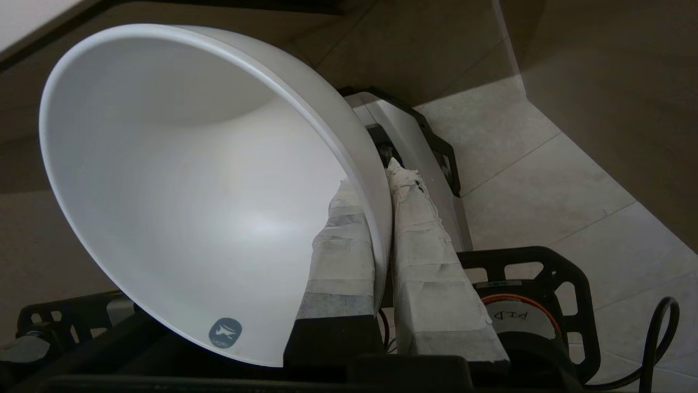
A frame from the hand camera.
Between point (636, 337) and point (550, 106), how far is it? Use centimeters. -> 115.8 cm
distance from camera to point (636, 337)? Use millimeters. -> 1332 mm
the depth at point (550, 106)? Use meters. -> 0.739 m
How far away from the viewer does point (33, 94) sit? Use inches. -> 17.3 in
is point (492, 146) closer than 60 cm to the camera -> No
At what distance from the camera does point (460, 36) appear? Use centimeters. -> 100.9 cm
